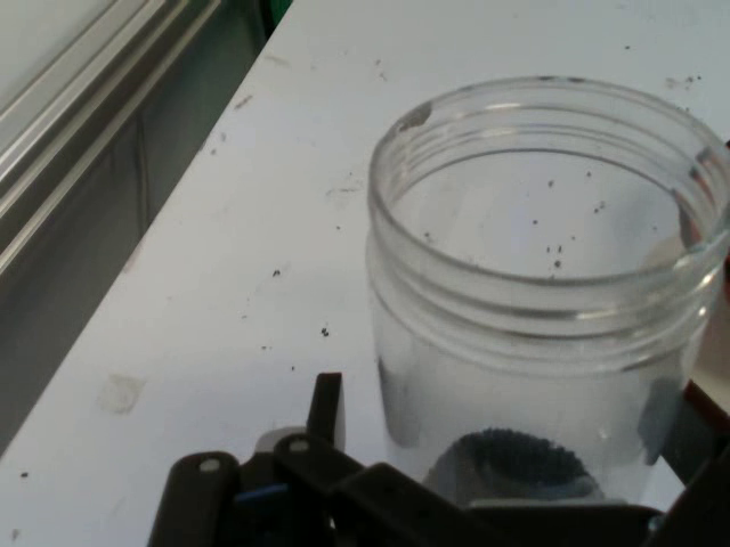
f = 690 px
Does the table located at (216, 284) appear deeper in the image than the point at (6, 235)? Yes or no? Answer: No
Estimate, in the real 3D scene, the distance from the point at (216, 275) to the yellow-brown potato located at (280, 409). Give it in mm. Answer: This image doesn't seem to have a yellow-brown potato in it.
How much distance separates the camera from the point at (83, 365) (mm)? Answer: 336 mm
